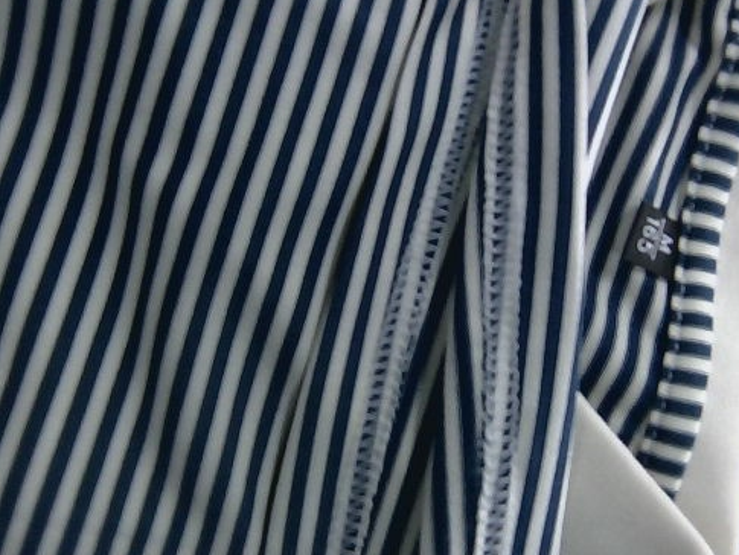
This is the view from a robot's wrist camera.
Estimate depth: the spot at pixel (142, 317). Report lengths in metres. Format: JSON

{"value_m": 0.138}

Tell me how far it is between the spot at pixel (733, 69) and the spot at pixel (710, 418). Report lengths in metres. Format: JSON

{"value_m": 0.081}

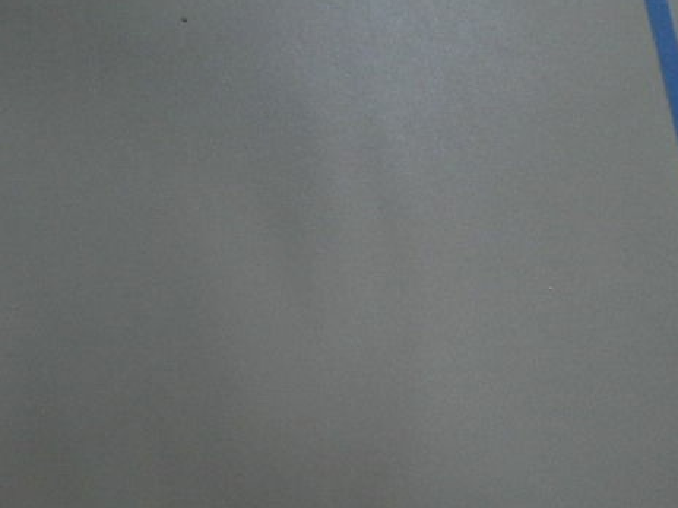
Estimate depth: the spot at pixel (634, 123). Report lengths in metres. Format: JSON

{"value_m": 0.315}

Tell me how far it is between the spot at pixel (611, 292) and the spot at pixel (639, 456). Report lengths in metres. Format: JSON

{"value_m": 0.074}

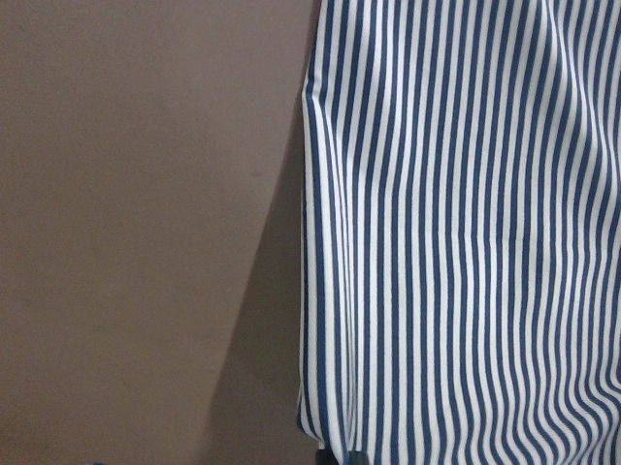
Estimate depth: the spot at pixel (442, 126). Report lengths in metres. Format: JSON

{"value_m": 0.204}

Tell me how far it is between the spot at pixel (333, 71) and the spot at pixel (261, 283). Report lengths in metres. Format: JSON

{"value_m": 0.097}

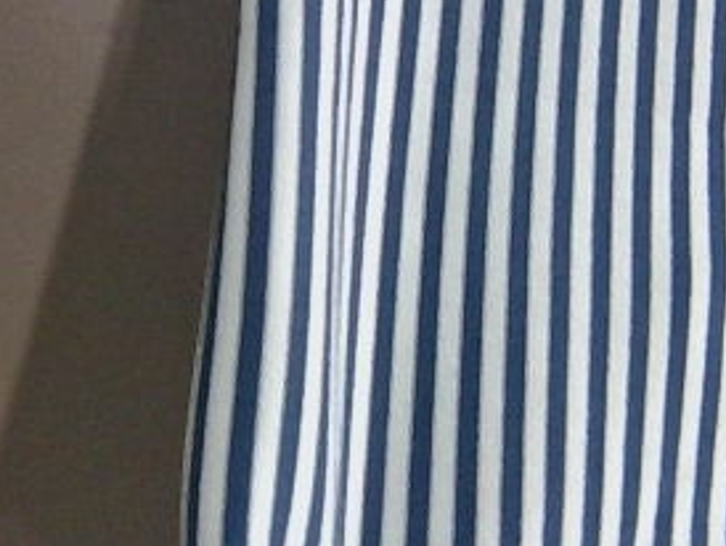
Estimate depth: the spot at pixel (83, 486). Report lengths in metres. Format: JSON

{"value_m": 0.191}

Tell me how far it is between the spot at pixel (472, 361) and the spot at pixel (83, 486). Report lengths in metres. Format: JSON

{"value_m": 0.065}

